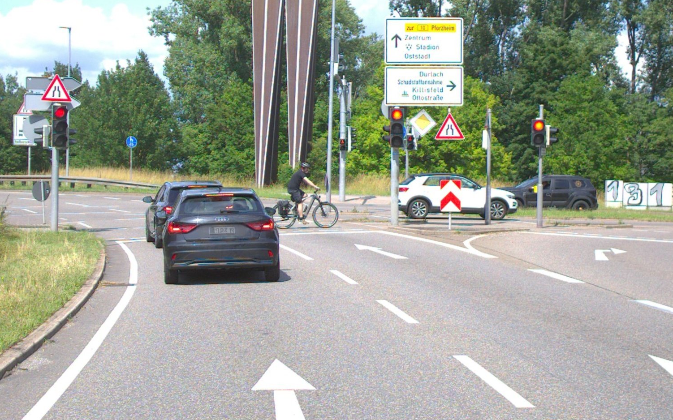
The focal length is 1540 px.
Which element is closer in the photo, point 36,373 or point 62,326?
point 36,373

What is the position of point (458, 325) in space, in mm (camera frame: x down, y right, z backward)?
(1194, 1260, -15940)

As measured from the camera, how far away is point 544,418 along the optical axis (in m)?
9.83

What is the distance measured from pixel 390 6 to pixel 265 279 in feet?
70.3

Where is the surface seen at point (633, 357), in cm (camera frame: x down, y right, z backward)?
(126, 256, -1323)

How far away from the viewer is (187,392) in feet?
36.5

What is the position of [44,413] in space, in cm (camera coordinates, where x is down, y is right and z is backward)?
(134, -193, -1009)

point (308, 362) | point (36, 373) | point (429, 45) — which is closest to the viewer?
point (36, 373)

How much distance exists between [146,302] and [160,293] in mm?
1594

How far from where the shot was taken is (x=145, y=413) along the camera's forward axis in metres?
10.1

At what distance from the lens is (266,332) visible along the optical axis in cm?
1534

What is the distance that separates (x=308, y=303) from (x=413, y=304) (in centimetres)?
135

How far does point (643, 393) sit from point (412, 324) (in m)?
5.14

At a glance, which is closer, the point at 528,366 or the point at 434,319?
the point at 528,366

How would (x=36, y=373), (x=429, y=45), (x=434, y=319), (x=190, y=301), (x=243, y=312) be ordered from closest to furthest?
(x=36, y=373), (x=434, y=319), (x=243, y=312), (x=190, y=301), (x=429, y=45)

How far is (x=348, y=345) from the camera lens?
14.2m

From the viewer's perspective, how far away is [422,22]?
43.4 metres

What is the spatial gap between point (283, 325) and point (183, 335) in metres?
1.41

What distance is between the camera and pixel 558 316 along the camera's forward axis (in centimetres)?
1712

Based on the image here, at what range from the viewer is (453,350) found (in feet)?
45.0

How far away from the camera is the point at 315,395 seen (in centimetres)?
1087

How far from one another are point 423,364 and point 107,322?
16.5 feet

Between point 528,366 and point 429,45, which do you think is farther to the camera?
point 429,45
